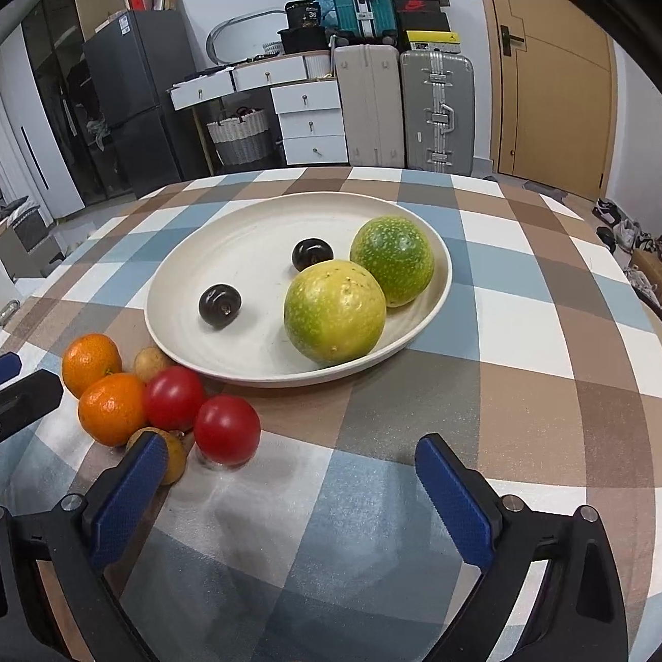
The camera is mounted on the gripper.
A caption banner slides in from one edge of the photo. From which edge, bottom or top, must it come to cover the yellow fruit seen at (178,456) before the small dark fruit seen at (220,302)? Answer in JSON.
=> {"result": "bottom"}
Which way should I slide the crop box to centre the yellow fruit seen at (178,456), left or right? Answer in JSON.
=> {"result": "left"}
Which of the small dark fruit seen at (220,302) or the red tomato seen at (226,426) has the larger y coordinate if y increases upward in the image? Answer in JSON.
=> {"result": "the small dark fruit"}
